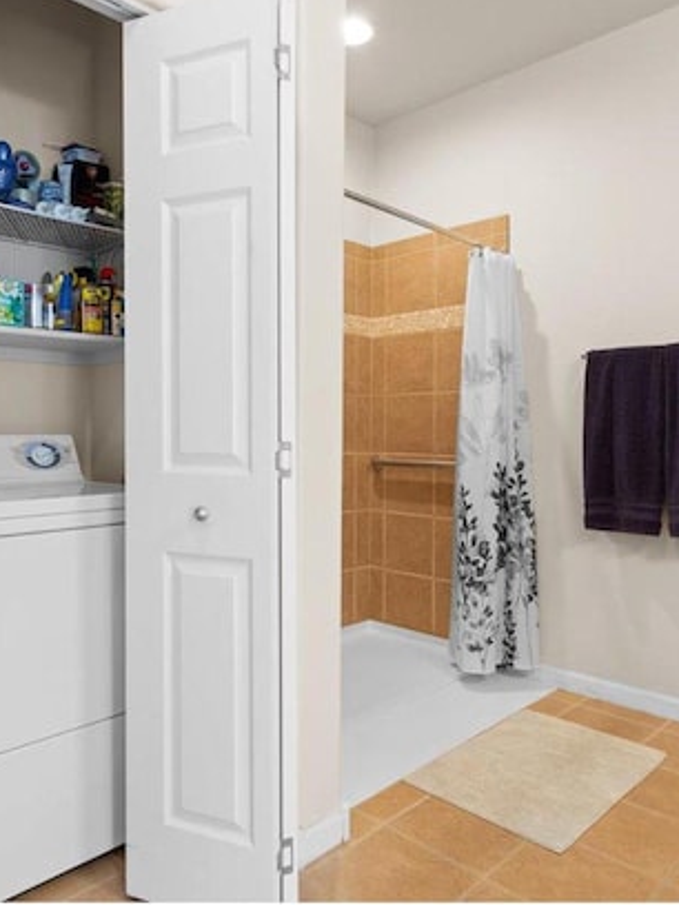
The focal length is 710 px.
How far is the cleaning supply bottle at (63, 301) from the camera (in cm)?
199.6
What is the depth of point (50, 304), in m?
1.98
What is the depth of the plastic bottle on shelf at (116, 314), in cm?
202.9
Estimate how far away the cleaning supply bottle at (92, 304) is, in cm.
200.5
